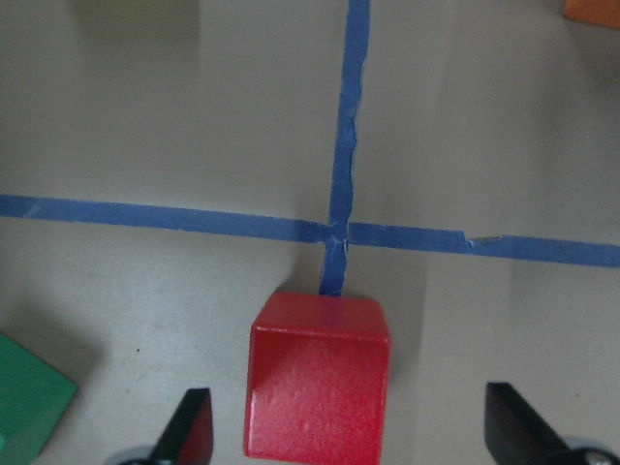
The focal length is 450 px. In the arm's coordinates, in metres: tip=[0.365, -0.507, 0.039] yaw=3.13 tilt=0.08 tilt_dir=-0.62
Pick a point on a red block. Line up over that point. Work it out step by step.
Red block: pixel (320, 349)
Going straight down, the gripper lands at: (346, 397)
Gap right in the picture ≈ -0.008 m
Gap up in the picture ≈ 0.019 m
Picture right, in the arm's axes = (cos(yaw), sin(yaw)) = (cos(3.13), sin(3.13)) = (-1.000, 0.012)
Picture up, in the arm's axes = (-sin(yaw), cos(yaw)) = (-0.012, -1.000)
Move = gap right · picture right + gap up · picture up = -0.008 · (-1.000, 0.012) + 0.019 · (-0.012, -1.000) = (0.008, -0.019) m
New position = tip + move = (0.365, -0.507) + (0.008, -0.019) = (0.373, -0.526) m
Distance to move = √(0.008² + (-0.019)²) = 0.021 m
Lined up to begin with (within 0.02 m)? 0.021 ≥ 0.02, so no
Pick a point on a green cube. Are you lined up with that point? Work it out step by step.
Green cube: pixel (35, 392)
Going straight down, the gripper lands at: (346, 397)
Gap right in the picture ≈ -0.133 m
Gap up in the picture ≈ -0.010 m
Picture right, in the arm's axes = (cos(yaw), sin(yaw)) = (cos(3.13), sin(3.13)) = (-1.000, 0.012)
Picture up, in the arm's axes = (-sin(yaw), cos(yaw)) = (-0.012, -1.000)
Move = gap right · picture right + gap up · picture up = -0.133 · (-1.000, 0.012) + (-0.010) · (-0.012, -1.000) = (0.133, 0.008) m
New position = tip + move = (0.365, -0.507) + (0.133, 0.008) = (0.498, -0.499) m
Distance to move = √(0.133² + 0.008²) = 0.133 m
Lined up (within 0.02 m)? 0.133 ≥ 0.02, so no
